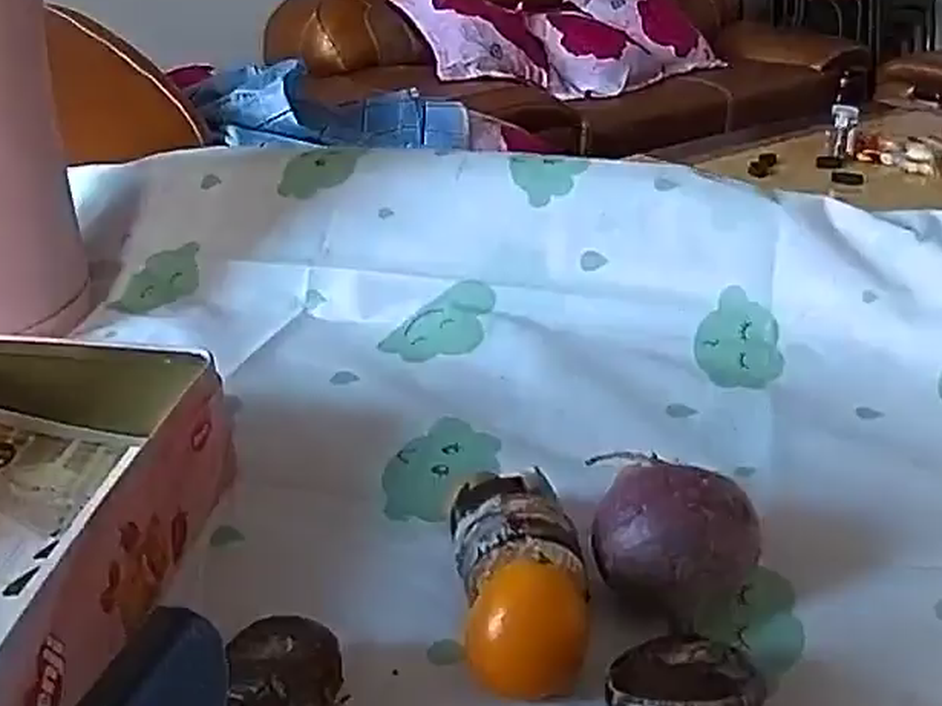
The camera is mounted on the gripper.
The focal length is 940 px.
To pick up the purple fruit located at (671, 532), how wide is it across? (in cm) Return JSON.
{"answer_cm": 5.0}

Tell me how far into the scene the white cloth located at (518, 310) sits, measured from the camera. (in cm) Return JSON.
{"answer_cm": 46.8}

